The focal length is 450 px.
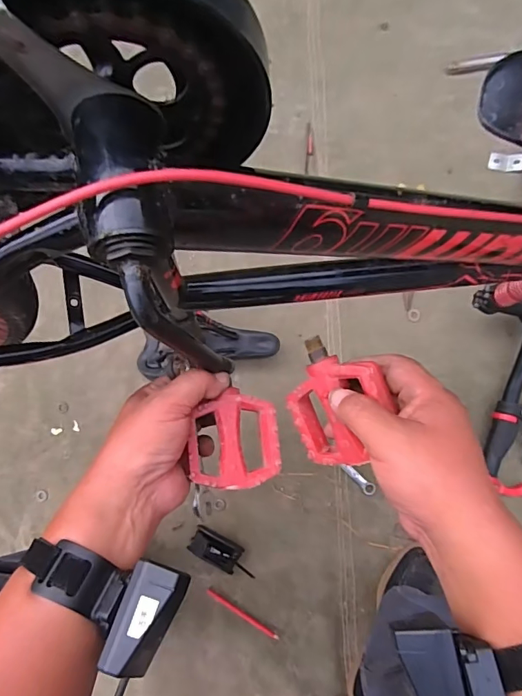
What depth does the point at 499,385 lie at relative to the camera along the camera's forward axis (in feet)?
2.301

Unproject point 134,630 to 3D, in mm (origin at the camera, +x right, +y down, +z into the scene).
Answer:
(-77, 170, 237)

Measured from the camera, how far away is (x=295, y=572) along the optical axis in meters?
0.668

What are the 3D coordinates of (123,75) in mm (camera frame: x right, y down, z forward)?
(-69, -126, 247)

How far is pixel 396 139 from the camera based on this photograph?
83.8 cm

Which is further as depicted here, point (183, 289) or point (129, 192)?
point (183, 289)

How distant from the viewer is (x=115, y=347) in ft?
2.513

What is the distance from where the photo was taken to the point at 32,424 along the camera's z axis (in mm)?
737

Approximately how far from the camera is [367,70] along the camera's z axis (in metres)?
0.863

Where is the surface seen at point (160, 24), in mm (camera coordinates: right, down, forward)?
(-45, -133, 224)

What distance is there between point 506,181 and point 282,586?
723mm

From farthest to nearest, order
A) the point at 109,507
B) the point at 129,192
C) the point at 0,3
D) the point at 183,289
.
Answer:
the point at 183,289, the point at 109,507, the point at 129,192, the point at 0,3

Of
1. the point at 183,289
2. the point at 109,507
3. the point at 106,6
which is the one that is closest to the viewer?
the point at 106,6

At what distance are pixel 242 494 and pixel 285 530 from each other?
0.298ft

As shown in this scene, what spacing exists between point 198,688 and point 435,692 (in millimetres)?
585

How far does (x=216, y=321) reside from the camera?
74.1 centimetres

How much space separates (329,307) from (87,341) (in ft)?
1.411

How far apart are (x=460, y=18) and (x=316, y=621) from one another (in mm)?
1001

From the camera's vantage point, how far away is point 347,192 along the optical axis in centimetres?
30.1

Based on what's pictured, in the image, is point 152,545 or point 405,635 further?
point 152,545

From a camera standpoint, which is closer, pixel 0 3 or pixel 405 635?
pixel 0 3

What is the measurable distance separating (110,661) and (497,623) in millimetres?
219

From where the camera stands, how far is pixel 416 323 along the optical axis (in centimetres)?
75.7
